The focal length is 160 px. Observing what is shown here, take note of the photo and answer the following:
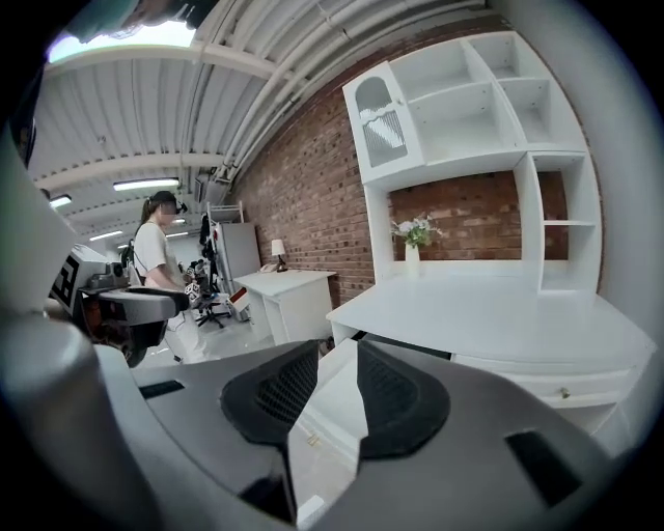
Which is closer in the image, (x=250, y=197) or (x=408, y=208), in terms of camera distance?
(x=408, y=208)

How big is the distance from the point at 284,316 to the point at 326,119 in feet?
5.494

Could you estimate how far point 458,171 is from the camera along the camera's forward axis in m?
0.548

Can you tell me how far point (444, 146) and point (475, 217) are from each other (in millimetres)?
403

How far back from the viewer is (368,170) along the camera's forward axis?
67.0 centimetres

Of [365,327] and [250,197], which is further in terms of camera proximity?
[250,197]

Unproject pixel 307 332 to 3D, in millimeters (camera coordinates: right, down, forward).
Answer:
(-204, 530, 1154)

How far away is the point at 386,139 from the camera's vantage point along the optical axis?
0.581m

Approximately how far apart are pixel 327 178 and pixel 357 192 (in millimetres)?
342

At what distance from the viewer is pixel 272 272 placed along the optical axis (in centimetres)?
186.9

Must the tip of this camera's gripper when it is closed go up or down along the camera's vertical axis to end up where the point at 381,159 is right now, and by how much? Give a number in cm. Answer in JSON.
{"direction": "up", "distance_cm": 53.0}

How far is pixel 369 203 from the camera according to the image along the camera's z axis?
2.415 feet

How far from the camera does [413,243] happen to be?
0.722 meters

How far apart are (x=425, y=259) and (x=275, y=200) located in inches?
71.02

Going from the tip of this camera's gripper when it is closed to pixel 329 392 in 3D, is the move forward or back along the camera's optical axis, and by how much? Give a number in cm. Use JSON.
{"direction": "forward", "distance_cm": 29.9}

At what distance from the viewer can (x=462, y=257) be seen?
0.728 metres

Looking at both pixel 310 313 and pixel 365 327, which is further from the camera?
pixel 310 313

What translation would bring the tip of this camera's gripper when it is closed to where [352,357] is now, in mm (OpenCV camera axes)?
(77, 306, 445)

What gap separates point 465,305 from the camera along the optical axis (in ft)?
1.353

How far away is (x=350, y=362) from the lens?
527mm

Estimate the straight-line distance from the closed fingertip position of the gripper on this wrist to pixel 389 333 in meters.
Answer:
0.331

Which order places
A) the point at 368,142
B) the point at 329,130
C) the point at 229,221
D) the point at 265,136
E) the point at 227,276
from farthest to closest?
the point at 229,221, the point at 227,276, the point at 265,136, the point at 329,130, the point at 368,142

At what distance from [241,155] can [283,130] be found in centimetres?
83.1

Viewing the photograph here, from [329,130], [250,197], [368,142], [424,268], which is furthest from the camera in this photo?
[250,197]

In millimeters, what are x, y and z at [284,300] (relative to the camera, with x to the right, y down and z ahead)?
(-330, 243, 1017)

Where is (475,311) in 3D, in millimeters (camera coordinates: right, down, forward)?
(424, 143, 366)

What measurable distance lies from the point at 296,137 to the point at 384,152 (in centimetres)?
133.0
